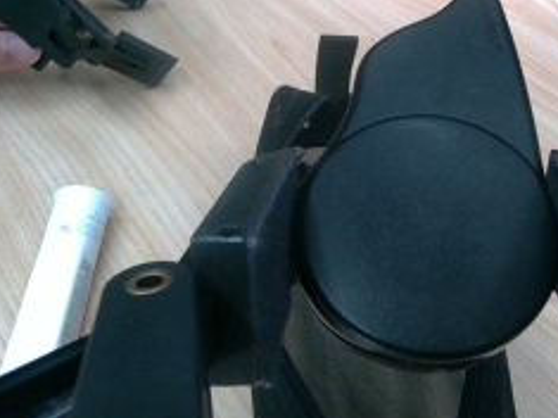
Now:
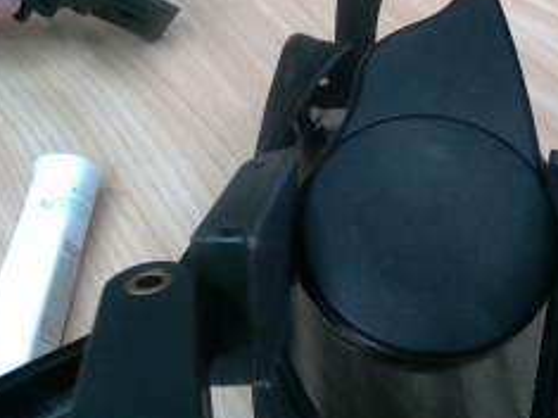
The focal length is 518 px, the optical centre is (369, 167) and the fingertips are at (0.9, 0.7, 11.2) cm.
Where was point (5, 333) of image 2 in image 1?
[33, 339]
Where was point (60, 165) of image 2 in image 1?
[77, 195]
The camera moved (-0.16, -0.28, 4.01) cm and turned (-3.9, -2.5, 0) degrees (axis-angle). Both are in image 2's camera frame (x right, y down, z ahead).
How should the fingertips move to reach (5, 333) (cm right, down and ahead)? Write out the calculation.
Same point in image 1: (33, 339)
Lens distortion: small
Corrected for the turn = (33, 339) rotated by (3.9, 2.5, 0) degrees = (70, 297)
Shift in x = 70 - 5 = 65 px
Pixels from centre = 70 - 369 = -299 px
Depth = (focal length × move right - pixels from centre × move ahead) / shift = (518 × (-0.16) - (-299) × 4.01) / 65 = (-82.88 - (-1198.99)) / 65 = 1116.11 / 65 = 17.2 cm
Right of the camera = (x - centre x) × depth / focal length = (5 - 369) × 17.2 / 518 = -12.1 cm
Down from the camera = (y - centre y) × depth / focal length = (333 - 167) × 17.2 / 518 = 5.5 cm
From the fingertips = (right, down, depth) - fingertips = (-12.1, 5.5, 17.2) - (0.9, 0.7, 11.2) = (-13.0, 4.8, 6.0) cm
If I closed now, would that point be between the fingertips? no
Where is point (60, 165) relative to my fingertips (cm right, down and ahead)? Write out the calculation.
Same point in image 1: (77, 195)
Lens distortion: small
Corrected for the turn = (77, 195) rotated by (3.9, 2.5, 0) degrees = (106, 159)
Shift in x = 106 - 60 = 46 px
Pixels from centre = 106 - 369 = -263 px
Depth = (focal length × move right - pixels from centre × move ahead) / shift = (518 × (-0.16) - (-263) × 4.01) / 46 = (-82.88 - (-1054.63)) / 46 = 971.75 / 46 = 21.1 cm
Right of the camera = (x - centre x) × depth / focal length = (60 - 369) × 21.1 / 518 = -12.6 cm
Down from the camera = (y - centre y) × depth / focal length = (165 - 167) × 21.1 / 518 = -0.1 cm
From the fingertips = (right, down, depth) - fingertips = (-12.6, -0.1, 21.1) - (0.9, 0.7, 11.2) = (-13.5, -0.8, 9.9) cm
If I closed now, would that point be between the fingertips? no
